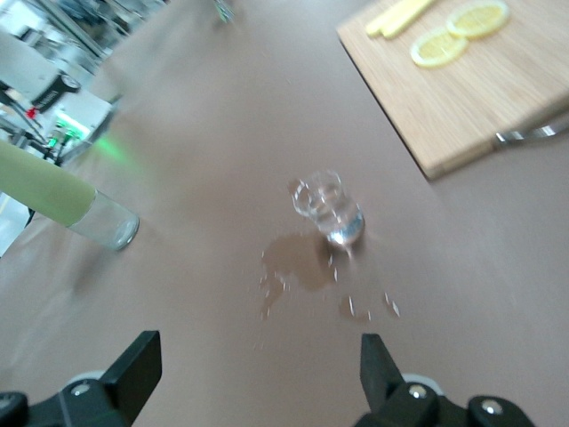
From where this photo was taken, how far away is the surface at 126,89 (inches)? 40.5
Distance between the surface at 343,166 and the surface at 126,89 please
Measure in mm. 900
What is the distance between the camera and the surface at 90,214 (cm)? 50.3
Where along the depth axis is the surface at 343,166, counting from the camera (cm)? 39.1
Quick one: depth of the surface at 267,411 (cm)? 28.8
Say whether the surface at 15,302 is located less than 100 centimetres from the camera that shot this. Yes.
